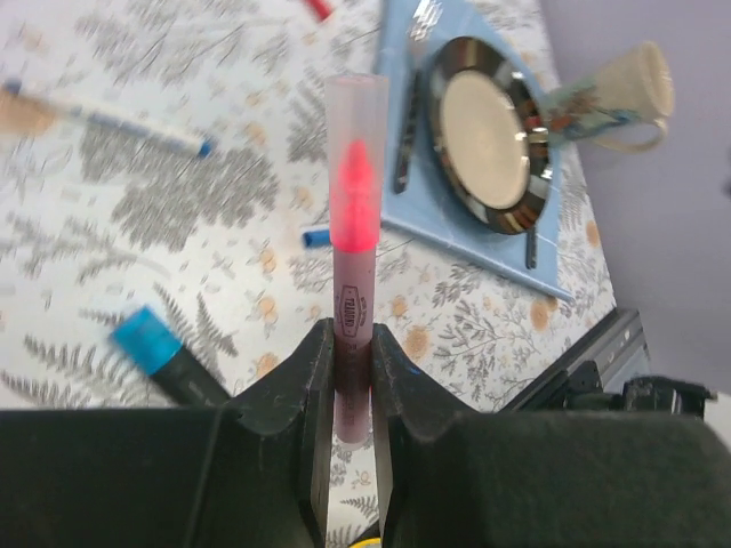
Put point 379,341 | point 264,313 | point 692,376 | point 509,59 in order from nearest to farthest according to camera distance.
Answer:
1. point 379,341
2. point 264,313
3. point 509,59
4. point 692,376

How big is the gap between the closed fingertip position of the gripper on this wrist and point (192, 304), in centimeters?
17.8

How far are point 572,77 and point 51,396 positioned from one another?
2.579 feet

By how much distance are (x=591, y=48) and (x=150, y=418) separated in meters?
0.828

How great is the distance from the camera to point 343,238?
106 mm

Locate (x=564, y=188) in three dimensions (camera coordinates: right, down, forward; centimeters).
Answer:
(30.1, -12.9, 64.4)

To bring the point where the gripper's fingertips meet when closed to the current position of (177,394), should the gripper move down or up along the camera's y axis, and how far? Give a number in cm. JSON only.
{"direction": "down", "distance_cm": 5.2}

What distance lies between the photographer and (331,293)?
36.3 cm

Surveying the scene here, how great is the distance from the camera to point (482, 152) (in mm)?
503

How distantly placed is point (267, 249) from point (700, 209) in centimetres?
64.5

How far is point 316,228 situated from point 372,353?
0.251m

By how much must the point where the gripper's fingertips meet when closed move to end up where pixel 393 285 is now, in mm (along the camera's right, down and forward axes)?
(35, -11, 258)

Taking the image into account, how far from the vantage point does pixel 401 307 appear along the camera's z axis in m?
0.410

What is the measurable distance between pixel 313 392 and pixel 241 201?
259 millimetres

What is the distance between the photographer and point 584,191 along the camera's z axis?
2.245 feet

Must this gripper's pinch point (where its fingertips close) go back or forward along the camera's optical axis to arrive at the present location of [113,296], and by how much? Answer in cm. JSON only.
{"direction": "forward", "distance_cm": 11.4}

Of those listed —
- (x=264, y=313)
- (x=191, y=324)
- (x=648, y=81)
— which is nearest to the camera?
(x=191, y=324)

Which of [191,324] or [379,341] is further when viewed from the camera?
[191,324]

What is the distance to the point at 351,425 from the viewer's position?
0.460ft

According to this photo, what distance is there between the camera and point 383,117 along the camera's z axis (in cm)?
9.3

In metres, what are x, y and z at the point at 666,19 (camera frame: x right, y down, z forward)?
(0.423, -0.353, 0.605)

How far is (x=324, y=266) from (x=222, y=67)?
0.166m

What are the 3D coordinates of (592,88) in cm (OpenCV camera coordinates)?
(29.1, -23.4, 54.7)

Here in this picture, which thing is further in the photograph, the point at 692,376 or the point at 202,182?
the point at 692,376

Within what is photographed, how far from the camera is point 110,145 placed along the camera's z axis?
0.894 feet

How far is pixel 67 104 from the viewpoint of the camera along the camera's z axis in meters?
0.259

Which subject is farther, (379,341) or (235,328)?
(235,328)
